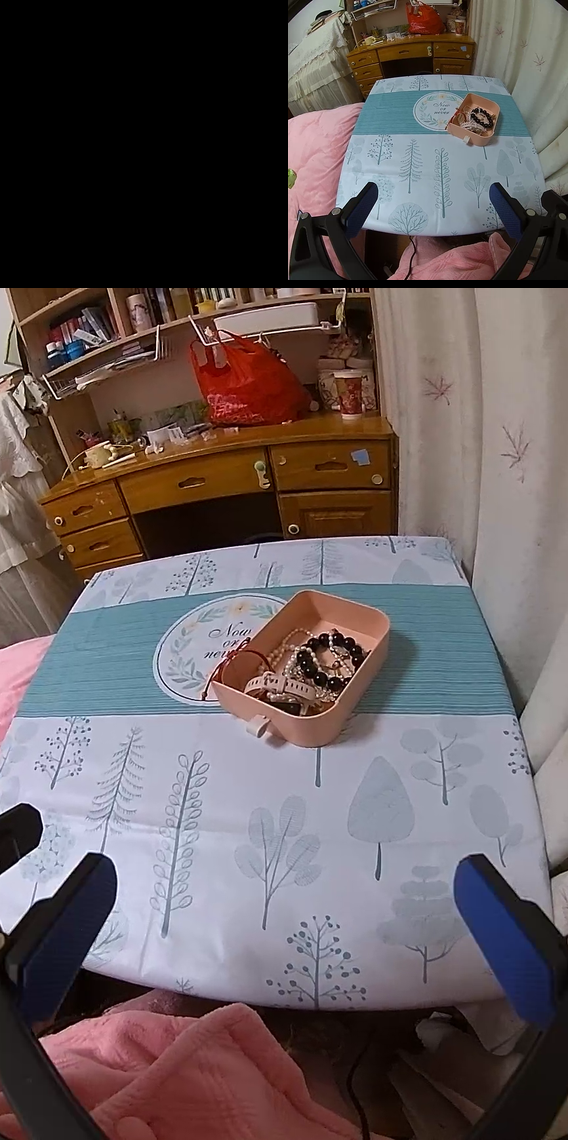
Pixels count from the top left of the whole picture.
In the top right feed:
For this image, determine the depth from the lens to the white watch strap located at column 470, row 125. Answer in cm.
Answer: 35.1 cm or so.
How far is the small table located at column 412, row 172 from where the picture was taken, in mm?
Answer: 349 mm from the camera.
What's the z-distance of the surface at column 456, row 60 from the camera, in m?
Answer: The camera is 0.994 m from the surface at column 456, row 60.
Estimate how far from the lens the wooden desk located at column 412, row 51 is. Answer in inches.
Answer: I'd estimate 37.3 in.
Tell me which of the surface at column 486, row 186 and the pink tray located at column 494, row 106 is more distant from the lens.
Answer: The pink tray located at column 494, row 106 is the farther one.
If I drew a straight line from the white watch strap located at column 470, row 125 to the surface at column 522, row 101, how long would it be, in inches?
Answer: Straight line: 12.3 in.
